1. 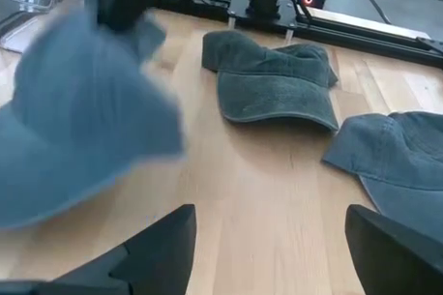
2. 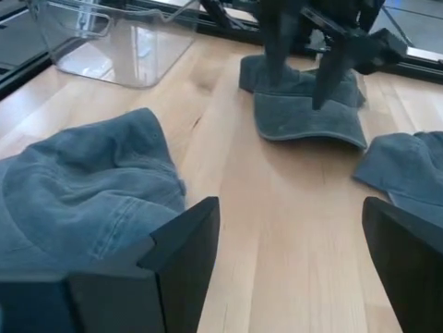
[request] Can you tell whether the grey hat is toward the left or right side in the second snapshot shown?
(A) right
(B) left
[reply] (A)
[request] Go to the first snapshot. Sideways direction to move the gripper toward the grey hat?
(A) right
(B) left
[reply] (B)
